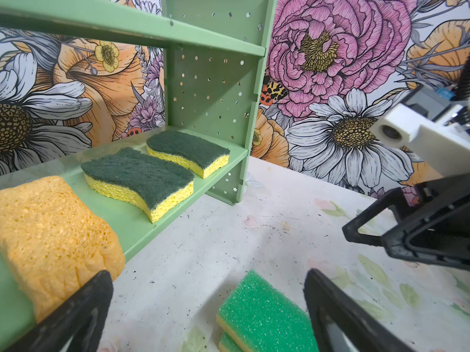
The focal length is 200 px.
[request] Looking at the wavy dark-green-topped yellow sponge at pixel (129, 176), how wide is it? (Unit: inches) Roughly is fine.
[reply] 2 inches
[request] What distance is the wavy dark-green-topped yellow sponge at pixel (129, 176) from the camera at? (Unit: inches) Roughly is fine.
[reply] 8 inches
